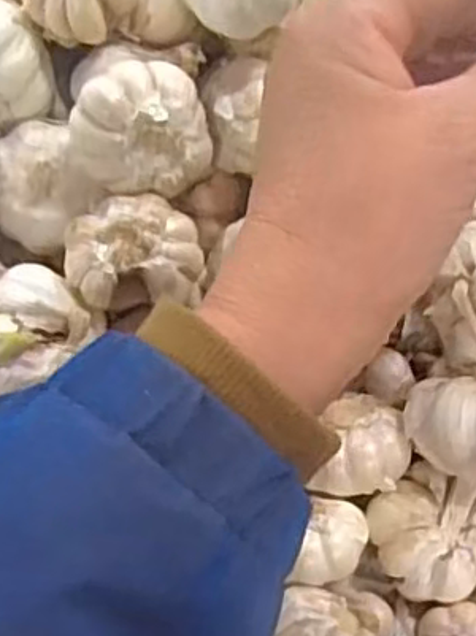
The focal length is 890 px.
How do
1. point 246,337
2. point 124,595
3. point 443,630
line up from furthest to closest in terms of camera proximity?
point 443,630, point 246,337, point 124,595

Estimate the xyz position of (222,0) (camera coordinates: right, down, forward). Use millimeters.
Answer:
(-4, -103, 299)

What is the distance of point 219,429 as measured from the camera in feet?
0.68

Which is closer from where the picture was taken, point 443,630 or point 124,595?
point 124,595

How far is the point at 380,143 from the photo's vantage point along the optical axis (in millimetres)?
213

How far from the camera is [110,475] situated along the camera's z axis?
200mm

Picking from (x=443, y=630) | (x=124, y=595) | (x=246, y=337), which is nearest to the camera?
(x=124, y=595)

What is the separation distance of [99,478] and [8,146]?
0.17 metres

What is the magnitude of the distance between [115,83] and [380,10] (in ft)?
0.35

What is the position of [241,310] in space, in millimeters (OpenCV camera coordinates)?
(1, -2, 217)

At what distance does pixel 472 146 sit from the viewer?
0.21 m

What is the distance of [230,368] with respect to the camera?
0.691ft

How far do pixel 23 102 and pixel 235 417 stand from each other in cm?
17.8

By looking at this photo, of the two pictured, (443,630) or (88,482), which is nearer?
(88,482)

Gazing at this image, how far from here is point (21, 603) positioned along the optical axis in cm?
18.9

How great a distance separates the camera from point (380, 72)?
22.1cm

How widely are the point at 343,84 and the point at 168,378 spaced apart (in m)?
0.08

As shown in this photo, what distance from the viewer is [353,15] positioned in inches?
8.78

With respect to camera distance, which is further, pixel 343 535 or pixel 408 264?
pixel 343 535

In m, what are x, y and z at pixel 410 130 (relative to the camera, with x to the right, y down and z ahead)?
(0.041, -0.045, 0.214)

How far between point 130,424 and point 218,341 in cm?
2.8

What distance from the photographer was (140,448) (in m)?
0.20
